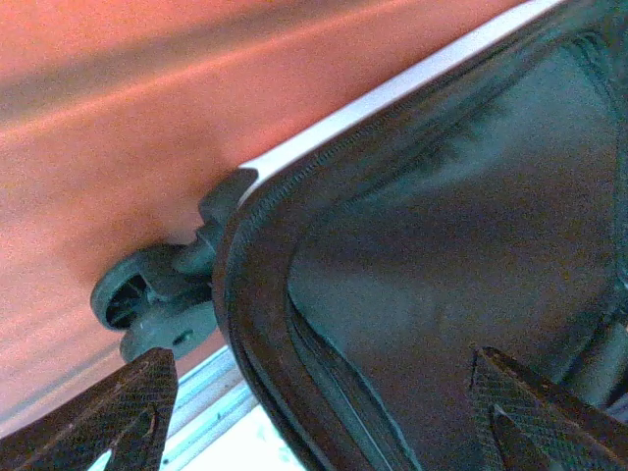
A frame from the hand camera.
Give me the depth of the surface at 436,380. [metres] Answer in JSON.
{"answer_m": 0.244}
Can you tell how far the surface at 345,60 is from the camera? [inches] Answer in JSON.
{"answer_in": 7.3}
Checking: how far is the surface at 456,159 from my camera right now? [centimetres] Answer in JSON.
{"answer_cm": 21.2}
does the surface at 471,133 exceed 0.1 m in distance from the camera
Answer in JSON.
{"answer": true}
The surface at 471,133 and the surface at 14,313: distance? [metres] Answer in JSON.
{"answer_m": 0.245}
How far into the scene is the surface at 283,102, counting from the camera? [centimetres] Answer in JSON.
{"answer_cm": 18.1}
